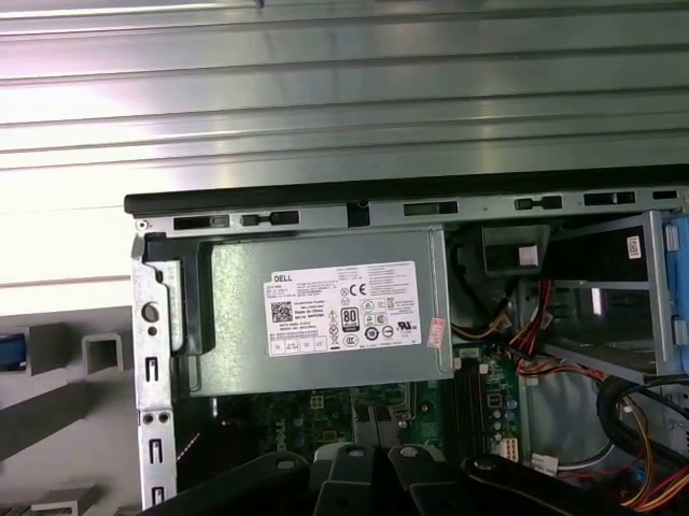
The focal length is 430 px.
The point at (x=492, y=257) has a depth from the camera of 222 mm.
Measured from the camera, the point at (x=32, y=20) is 375 mm away.
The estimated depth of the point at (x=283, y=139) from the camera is 378 mm.
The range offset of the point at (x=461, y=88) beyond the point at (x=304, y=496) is 280 mm.
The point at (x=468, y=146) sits 382 mm from the camera.
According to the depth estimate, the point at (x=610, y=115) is 388 mm from the camera.
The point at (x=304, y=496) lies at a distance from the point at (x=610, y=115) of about 428 mm.
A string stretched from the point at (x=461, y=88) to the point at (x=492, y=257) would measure 227 mm.
